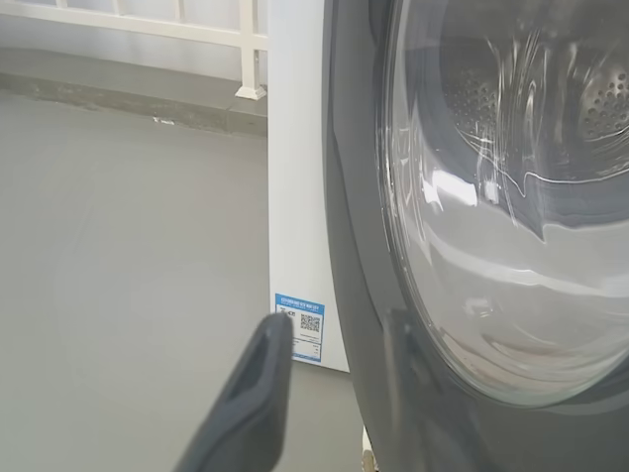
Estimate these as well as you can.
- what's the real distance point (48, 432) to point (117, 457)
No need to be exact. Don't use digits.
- nine centimetres
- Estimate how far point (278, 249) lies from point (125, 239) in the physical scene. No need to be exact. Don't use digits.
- forty-five centimetres
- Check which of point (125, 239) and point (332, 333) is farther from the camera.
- point (125, 239)
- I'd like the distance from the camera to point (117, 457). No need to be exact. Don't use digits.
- fifty-six centimetres
